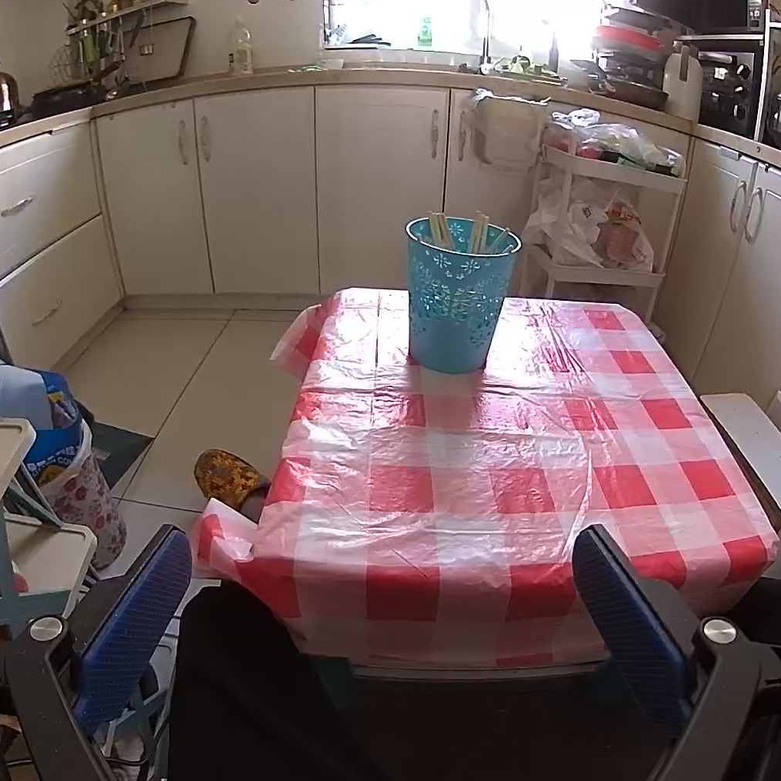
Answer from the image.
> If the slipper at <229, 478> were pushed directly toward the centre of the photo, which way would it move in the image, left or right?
right
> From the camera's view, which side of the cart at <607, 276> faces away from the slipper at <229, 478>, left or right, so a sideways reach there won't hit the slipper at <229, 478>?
right
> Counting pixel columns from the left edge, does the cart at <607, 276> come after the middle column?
yes
